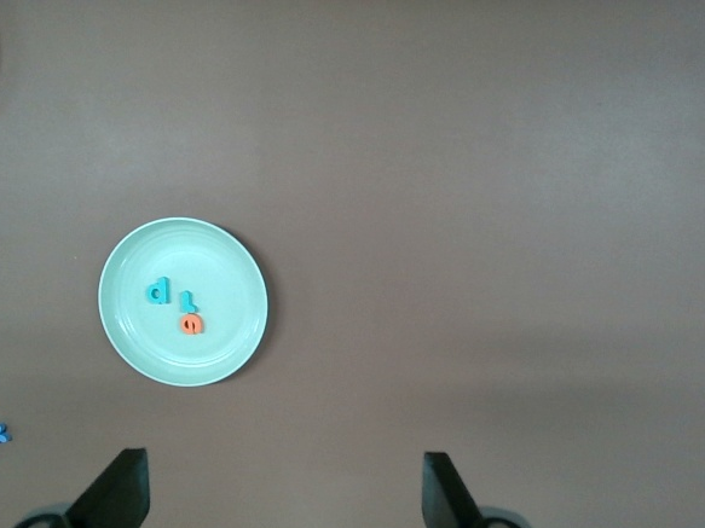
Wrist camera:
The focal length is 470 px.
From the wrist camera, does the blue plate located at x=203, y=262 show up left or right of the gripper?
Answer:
left
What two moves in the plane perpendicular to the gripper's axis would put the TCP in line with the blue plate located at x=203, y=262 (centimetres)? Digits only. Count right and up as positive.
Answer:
-12.4, 4.9
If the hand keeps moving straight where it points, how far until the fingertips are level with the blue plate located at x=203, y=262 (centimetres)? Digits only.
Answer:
39.8
